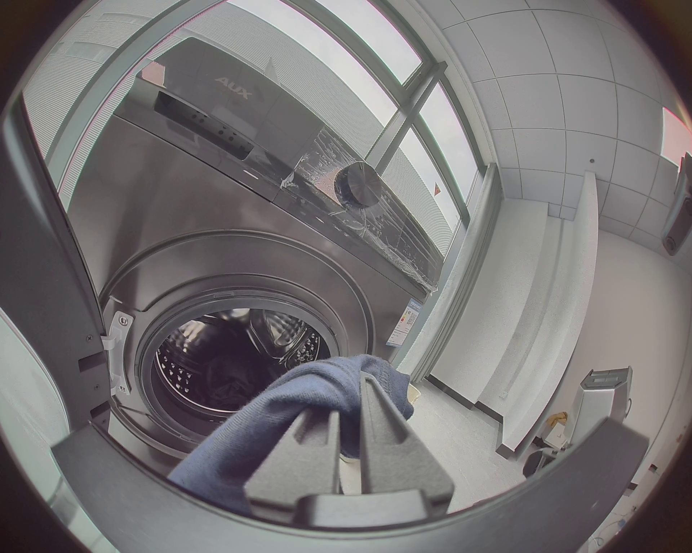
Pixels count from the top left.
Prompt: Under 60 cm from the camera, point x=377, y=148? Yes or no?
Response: No

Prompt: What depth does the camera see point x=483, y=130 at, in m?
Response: Close to 1.482 m.

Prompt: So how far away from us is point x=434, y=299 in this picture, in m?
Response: Maybe 1.841 m.

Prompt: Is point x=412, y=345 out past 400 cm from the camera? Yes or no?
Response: No

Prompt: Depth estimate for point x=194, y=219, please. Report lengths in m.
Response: About 0.147 m from the camera.

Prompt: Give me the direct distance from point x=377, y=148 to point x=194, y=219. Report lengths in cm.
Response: That's roughly 123.2 cm.

